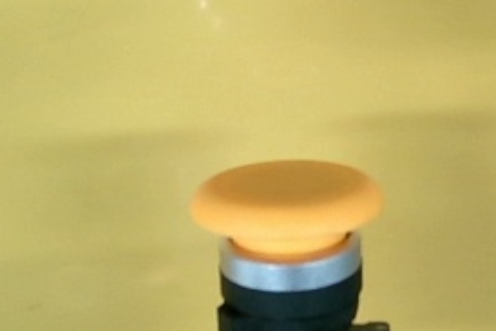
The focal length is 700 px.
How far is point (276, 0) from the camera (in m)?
0.22
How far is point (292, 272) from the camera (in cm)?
13.2
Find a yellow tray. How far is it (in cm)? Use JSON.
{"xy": [17, 55], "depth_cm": 21.4}
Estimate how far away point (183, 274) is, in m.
0.24
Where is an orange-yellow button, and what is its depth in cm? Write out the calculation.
Pixel: (281, 208)
Endpoints: (192, 210), (379, 210)
Span in the image = 379 − 192 = 187 px
Physical span ≈ 3.6 cm
Depth = focal length × physical span ÷ span in the image = 700 × 3.6 ÷ 187 = 13.5 cm
